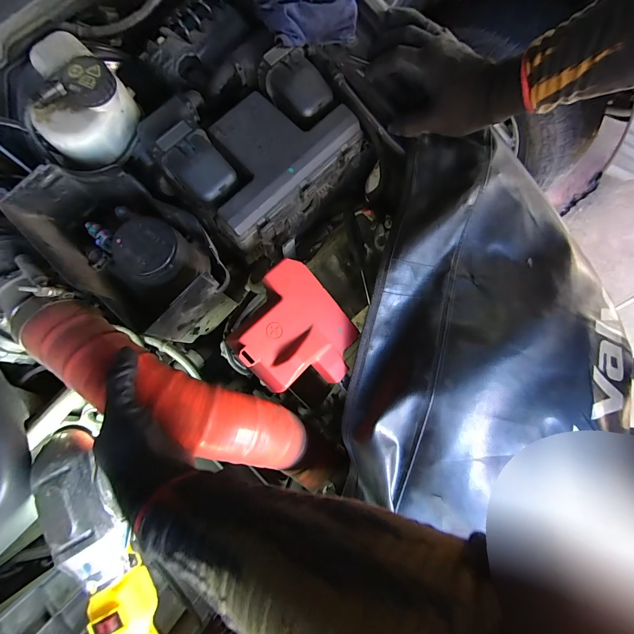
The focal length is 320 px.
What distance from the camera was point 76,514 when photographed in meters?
0.31

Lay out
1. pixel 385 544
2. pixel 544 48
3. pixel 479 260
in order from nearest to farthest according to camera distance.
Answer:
pixel 385 544 → pixel 544 48 → pixel 479 260

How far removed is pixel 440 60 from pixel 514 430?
41.6 cm

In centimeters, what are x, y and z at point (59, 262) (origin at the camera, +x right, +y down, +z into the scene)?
(-28.3, -6.0, 35.4)

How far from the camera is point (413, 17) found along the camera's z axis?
1.197 ft

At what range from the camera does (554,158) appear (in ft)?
3.52

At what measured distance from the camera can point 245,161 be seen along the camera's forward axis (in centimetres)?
39.0

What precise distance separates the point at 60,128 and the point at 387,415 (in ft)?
1.60

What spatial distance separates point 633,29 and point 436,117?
0.535 ft

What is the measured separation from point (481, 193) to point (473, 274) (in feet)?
0.31

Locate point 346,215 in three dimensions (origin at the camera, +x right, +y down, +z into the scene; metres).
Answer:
(0.051, -0.172, 0.548)

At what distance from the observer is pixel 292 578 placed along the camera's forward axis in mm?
164

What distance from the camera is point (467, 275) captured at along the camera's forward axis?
394 millimetres

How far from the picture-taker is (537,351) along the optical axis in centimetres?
37.2

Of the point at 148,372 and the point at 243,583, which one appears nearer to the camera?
the point at 243,583

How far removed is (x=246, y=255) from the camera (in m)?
0.43

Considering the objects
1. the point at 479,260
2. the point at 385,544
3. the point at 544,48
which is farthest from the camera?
the point at 479,260

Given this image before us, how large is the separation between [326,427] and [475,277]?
342 millimetres

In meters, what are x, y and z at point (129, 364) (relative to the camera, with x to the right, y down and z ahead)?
(-0.176, 0.045, 0.302)

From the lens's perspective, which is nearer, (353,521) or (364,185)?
(353,521)

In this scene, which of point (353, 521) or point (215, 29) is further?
point (215, 29)

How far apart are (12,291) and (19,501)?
8.92 inches

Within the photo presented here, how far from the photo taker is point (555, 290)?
387 millimetres
